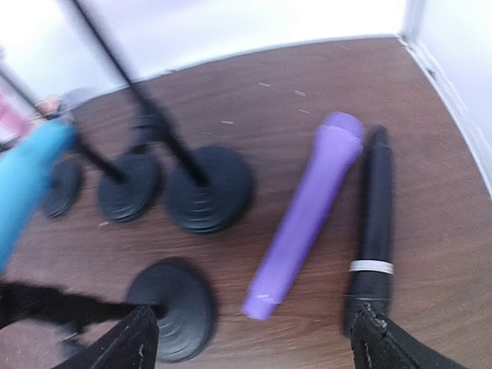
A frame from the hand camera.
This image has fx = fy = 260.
To hide the purple microphone at (337, 146), which half of the photo should you cover, the right or left?
A. right
B. left
Answer:
A
If the black microphone at (371, 272) were moved across to the opposite side of the gripper, which way would it go in the image, right or left?
A. right
B. left
Answer:
B
After spinning the image half a turn, is the black microphone at (371, 272) on the left-hand side?
A. yes
B. no
Answer:
A
